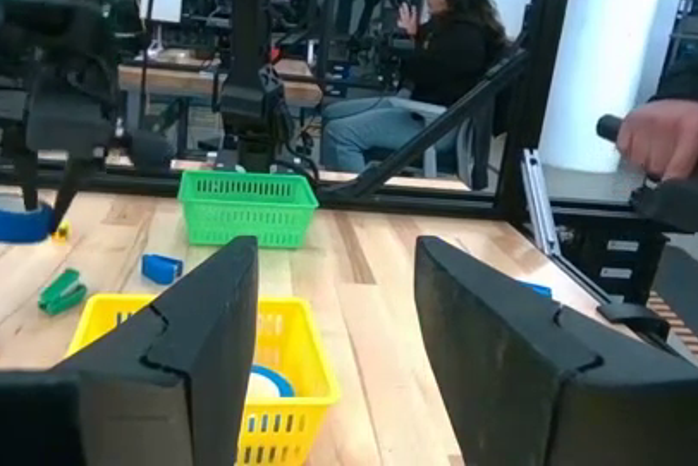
is the blue tape roll at pixel (12, 226) left of the jaws
(yes/no)
Yes
what in-plane offset gets the end effector aligned with the yellow basket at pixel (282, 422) in the wrist cam view
Give it in millimetres. Answer in a sentence.
In the plane normal to the approach direction, the tool must move to align with the yellow basket by 14 millimeters to the left and 183 millimeters down.
how far forward along the approach axis is the yellow basket relative to the finger tips
Give it in millimetres. Answer in a sentence.
The gripper's remaining advance to be level with the yellow basket is 141 millimeters.
How much further along its pointing direction must the tool tip go to reach the level of the blue tape roll at pixel (12, 226) (millimetres)? Answer in a sentence.
The forward offset of the blue tape roll at pixel (12, 226) from the gripper's fingertips along the approach axis is 310 millimeters.
